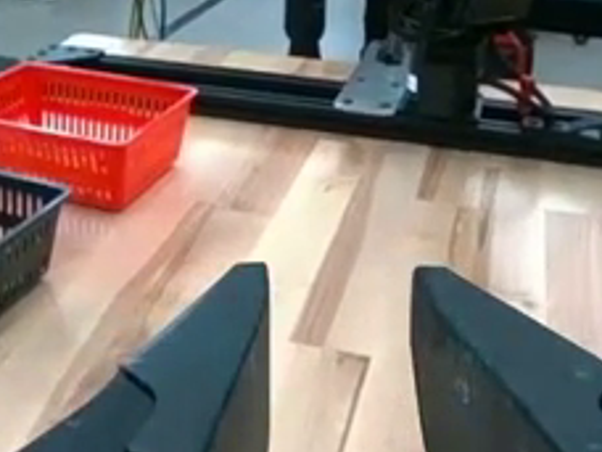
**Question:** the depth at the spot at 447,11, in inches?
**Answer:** 24.7 inches.

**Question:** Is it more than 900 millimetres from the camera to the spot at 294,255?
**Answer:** No.

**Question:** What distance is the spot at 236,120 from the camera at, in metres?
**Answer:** 0.712 metres.

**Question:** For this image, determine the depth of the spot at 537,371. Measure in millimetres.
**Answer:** 78 millimetres.

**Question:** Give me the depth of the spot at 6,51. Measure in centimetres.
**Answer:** 339.2 centimetres.

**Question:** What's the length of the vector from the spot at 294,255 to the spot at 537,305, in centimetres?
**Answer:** 14.5 centimetres.

